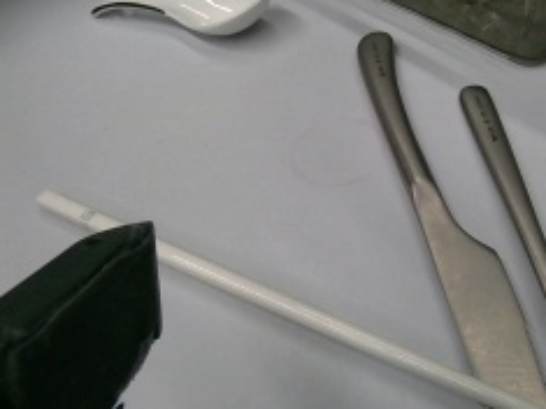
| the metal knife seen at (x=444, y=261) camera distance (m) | 0.160 |
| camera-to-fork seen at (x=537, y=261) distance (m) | 0.151 |
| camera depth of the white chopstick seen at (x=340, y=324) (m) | 0.156 |
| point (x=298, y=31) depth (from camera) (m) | 0.273 |
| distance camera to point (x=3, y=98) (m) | 0.295 |
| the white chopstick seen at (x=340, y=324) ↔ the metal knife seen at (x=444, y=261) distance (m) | 0.040 |
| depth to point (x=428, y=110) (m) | 0.209 |
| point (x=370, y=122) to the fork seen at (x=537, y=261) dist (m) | 0.093 |
